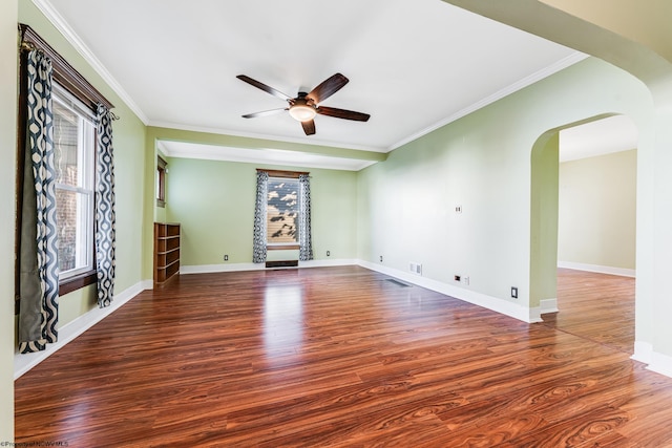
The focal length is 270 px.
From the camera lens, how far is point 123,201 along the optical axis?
347cm

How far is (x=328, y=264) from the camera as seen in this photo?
685cm

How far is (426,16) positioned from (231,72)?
1.94 metres

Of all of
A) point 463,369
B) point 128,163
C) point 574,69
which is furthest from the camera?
point 128,163

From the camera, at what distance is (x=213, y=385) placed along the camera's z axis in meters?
1.75

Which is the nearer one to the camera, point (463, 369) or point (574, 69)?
point (463, 369)

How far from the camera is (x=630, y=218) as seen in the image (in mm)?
5406

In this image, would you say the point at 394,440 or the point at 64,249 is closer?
the point at 394,440

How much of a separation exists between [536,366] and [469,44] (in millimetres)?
2665

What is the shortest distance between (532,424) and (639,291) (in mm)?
1639

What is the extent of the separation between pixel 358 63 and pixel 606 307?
424 centimetres

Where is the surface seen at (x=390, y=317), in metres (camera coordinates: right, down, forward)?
(0.62, 1.07, 3.08)

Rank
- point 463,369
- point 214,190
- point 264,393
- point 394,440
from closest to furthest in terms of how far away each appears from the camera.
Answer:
point 394,440 → point 264,393 → point 463,369 → point 214,190

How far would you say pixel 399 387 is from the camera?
1737 mm

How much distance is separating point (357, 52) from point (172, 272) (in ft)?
16.8

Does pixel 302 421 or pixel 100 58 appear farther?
pixel 100 58

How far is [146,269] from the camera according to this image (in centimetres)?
426

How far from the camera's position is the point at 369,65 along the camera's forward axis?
2.67 meters

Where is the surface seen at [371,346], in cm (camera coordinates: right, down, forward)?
(31, 107, 233)

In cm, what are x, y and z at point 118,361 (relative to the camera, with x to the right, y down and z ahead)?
(-166, 105, 205)

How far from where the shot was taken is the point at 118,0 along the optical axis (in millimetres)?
1896

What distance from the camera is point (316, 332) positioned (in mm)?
2648

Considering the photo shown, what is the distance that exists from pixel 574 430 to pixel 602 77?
8.98 ft
